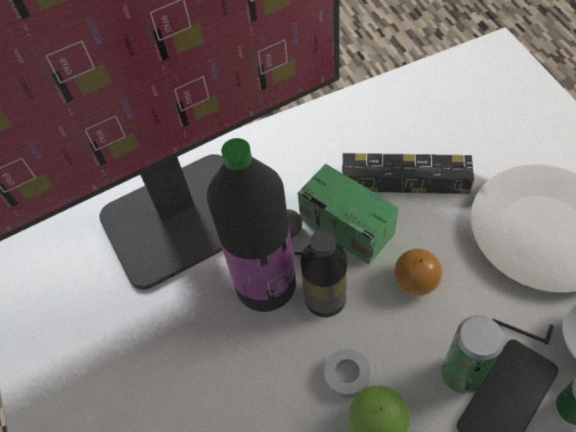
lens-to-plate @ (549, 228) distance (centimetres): 92
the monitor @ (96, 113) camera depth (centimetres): 73
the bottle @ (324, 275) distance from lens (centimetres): 77
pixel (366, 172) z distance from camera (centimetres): 95
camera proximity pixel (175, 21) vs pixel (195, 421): pixel (175, 21)
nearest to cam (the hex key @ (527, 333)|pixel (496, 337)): pixel (496, 337)
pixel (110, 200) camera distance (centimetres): 100
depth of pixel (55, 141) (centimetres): 73
